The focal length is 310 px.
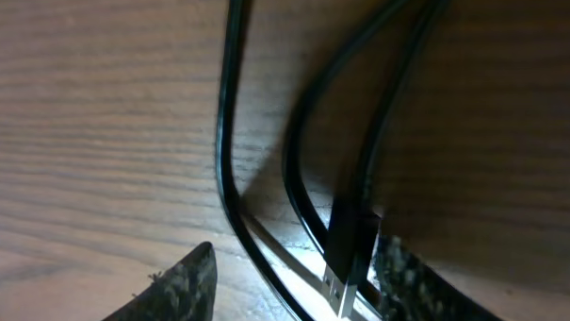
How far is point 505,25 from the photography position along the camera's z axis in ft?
0.228

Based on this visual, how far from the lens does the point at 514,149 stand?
77mm

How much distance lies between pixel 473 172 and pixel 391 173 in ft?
0.069

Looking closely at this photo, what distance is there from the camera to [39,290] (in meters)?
0.154

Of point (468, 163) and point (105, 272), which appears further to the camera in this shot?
point (105, 272)

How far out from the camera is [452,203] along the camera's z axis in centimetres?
8.5

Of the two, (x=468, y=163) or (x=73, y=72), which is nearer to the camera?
(x=468, y=163)

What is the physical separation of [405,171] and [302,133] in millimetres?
31

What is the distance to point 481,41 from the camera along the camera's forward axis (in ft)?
0.235

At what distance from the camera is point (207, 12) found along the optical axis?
0.087 meters

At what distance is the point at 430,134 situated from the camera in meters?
0.081

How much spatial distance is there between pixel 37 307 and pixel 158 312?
0.151 m

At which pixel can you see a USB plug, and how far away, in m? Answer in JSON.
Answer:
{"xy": [346, 262], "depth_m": 0.090}

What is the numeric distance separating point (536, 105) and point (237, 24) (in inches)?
3.11

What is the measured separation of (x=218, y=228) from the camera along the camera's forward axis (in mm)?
110

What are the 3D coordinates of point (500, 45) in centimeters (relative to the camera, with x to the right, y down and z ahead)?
(5.1, -2.7, 7.1)

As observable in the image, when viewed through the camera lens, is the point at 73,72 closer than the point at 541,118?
No

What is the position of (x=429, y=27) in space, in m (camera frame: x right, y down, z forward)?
(0.035, -0.032, 0.073)
